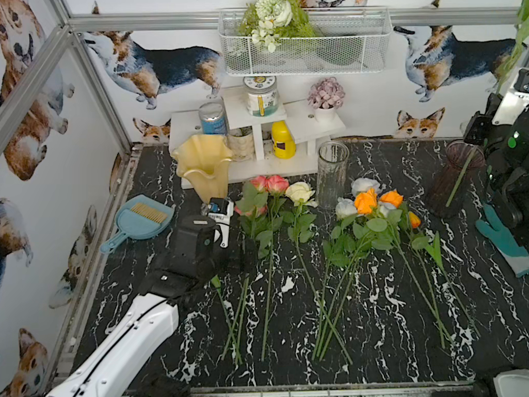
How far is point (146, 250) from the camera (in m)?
1.006
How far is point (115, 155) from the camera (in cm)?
123.4
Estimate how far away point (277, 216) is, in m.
1.058
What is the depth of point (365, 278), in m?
0.946
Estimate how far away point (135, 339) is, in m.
0.502
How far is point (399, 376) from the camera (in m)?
0.806
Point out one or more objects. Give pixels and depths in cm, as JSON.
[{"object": "cream rose", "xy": [300, 195], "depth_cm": 105.9}, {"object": "teal dustpan with brush", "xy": [140, 217], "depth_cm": 105.2}, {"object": "white wooden shelf", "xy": [285, 142], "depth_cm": 111.2}, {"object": "woven small jar", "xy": [241, 140], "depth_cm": 113.7}, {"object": "yellow bottle", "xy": [285, 145], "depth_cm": 112.2}, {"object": "clear glass cylinder vase", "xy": [332, 161], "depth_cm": 94.1}]
